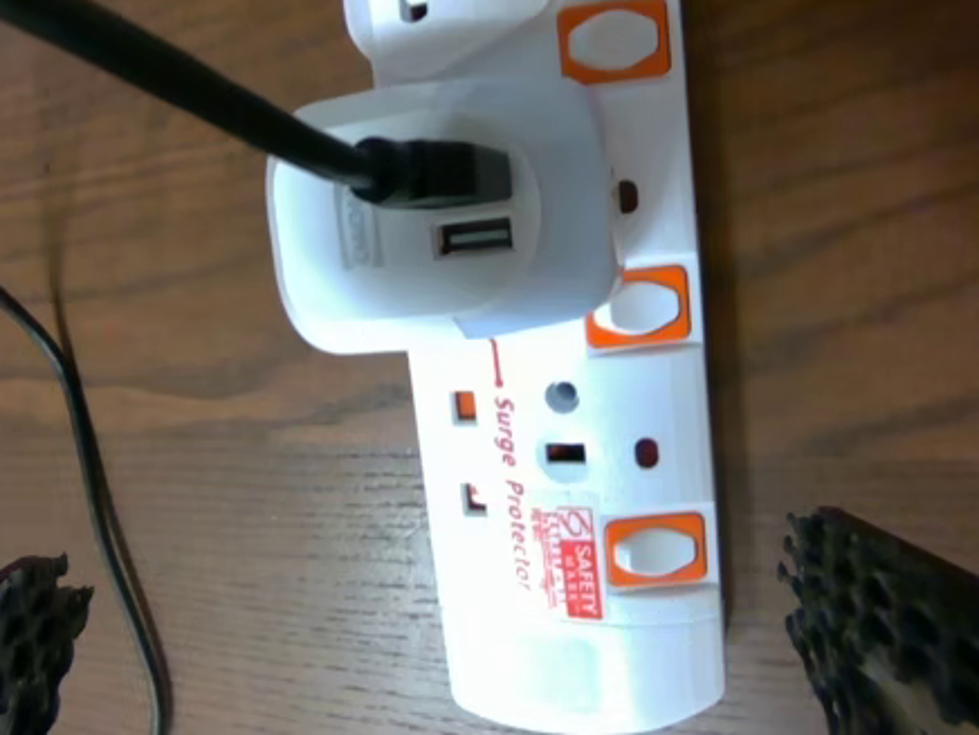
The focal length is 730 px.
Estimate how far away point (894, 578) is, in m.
0.072
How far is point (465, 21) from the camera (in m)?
0.150
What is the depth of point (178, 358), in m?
0.230
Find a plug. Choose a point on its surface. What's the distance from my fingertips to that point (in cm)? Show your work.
Where the fingertips would meet: pixel (400, 594), depth: about 9.5 cm
Plug: pixel (481, 266), depth: about 12.7 cm
Forward = object depth - fingertip depth = 12.7 - 9.5 = 3.2 cm
Right of the fingertips: about 1.4 cm
Down from the fingertips: about -4.5 cm
Straight-line distance = sqrt(forward^2 + right^2 + down^2) = sqrt(3.2^2 + 1.4^2 + (-4.5)^2) = 5.7 cm
